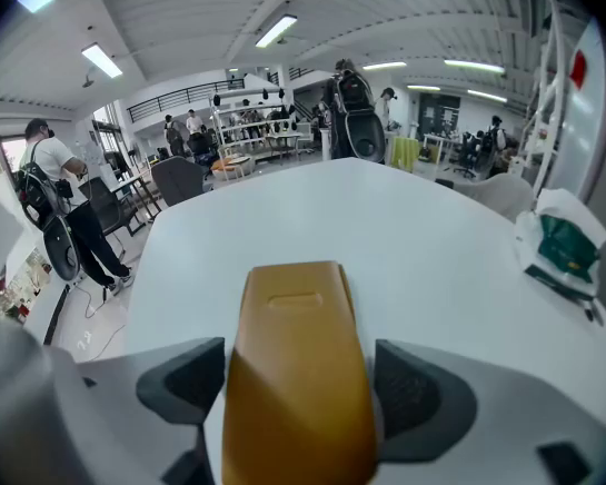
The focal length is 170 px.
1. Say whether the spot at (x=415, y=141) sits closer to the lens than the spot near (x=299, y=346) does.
no
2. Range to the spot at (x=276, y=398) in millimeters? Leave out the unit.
56
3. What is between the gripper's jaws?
An orange-brown, box-like object
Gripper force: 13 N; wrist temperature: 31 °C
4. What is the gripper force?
13 N
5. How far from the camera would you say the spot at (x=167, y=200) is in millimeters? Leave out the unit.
1263
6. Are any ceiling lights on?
Yes, several ceiling lights are on.
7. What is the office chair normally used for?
It is normally used for sitting on.
